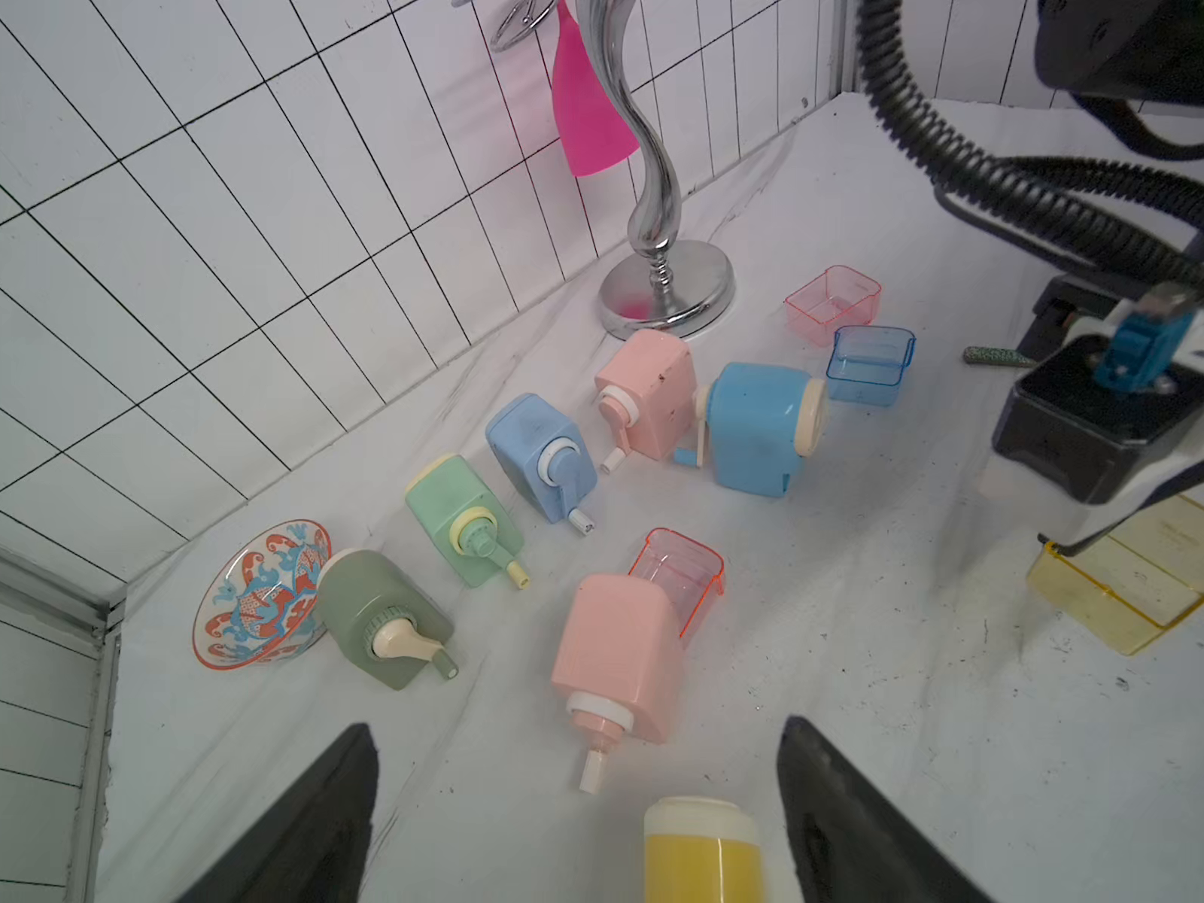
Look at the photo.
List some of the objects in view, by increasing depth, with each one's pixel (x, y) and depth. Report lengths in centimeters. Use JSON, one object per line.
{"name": "yellow bottle", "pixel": [698, 849], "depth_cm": 19.0}
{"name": "pink soap dispenser bottle", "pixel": [618, 668], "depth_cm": 24.9}
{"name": "light green dispenser bottle", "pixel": [380, 621], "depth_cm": 31.6}
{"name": "blue dispenser bottle", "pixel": [759, 423], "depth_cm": 32.2}
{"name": "light green dispenser bottle", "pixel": [461, 515], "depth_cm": 34.7}
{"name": "red transparent plastic container", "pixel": [686, 570], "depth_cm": 35.2}
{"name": "blue dispenser bottle", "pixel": [542, 452], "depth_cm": 36.3}
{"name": "blue transparent plastic container", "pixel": [868, 364], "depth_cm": 40.2}
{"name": "patterned bowl", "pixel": [259, 608], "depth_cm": 43.1}
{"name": "red transparent plastic container", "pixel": [842, 296], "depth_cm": 46.9}
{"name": "pink plastic utensil", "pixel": [595, 138], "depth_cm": 49.3}
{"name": "silver metal stand", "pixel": [679, 288], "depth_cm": 51.7}

